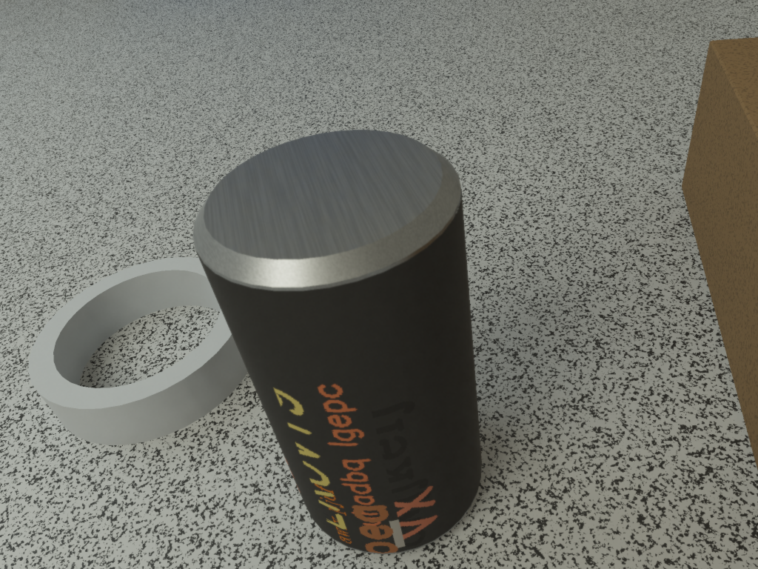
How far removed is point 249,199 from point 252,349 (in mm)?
36

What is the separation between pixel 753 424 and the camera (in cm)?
20.5

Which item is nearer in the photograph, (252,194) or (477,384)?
(252,194)

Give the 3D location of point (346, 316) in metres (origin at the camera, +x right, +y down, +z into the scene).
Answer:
(-0.007, 0.007, 0.128)

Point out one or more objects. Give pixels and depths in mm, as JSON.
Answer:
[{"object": "can", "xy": [354, 327], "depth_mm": 131}]

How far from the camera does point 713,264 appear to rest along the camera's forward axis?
0.860 ft

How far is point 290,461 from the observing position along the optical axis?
0.595 ft

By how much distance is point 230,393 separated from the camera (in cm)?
26.4

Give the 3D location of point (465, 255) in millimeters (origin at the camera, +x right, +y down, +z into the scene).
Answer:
(22, -7, 151)

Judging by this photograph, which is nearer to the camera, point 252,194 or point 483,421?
point 252,194

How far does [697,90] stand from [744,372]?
273mm

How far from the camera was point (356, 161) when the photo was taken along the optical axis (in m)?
0.152

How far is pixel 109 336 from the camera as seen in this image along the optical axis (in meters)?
0.306

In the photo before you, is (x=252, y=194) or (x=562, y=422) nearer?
(x=252, y=194)

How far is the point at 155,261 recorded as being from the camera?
31.0 cm

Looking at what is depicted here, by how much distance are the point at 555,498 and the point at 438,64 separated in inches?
16.33

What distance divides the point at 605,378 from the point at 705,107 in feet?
0.472

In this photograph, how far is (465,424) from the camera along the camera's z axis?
6.97 inches
